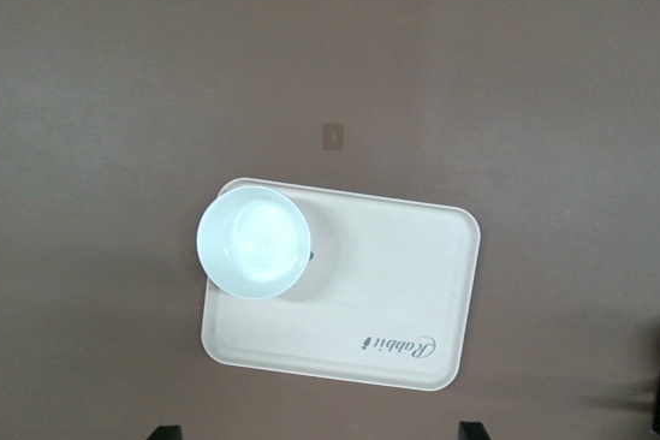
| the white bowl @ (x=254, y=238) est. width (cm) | 11.8 |
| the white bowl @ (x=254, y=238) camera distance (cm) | 52.8 |
